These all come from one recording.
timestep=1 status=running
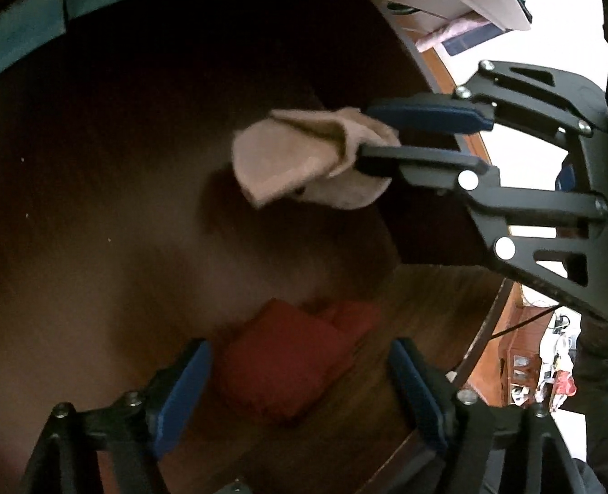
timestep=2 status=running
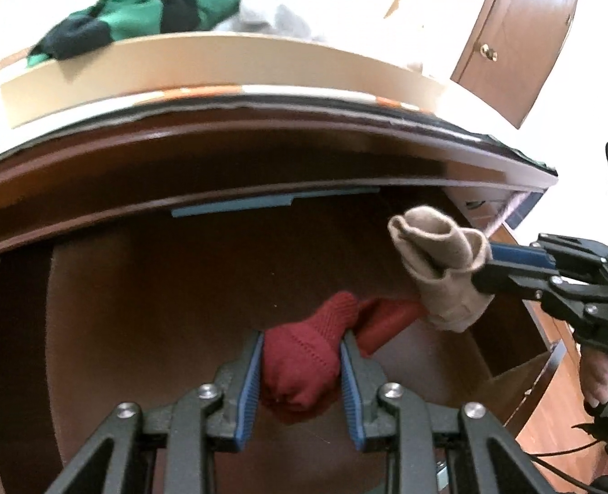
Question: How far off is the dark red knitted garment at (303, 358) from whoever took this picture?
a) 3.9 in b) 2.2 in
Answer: a

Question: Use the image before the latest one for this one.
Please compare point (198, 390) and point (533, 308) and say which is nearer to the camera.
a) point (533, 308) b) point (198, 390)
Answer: b

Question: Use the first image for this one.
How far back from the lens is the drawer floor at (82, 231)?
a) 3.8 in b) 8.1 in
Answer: a

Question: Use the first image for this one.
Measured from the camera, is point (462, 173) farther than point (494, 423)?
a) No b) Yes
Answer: b

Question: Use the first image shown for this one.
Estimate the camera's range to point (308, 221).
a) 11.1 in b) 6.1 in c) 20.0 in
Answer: b

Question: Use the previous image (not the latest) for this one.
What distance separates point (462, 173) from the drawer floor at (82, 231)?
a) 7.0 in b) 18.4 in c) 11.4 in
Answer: a

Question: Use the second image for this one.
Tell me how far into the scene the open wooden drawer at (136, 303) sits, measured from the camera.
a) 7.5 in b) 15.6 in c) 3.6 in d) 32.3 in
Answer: a

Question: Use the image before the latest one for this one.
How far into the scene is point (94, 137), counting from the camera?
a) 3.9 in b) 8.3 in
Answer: a

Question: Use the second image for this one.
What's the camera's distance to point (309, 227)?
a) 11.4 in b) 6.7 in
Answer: a

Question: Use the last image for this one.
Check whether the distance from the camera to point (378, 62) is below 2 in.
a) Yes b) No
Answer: b

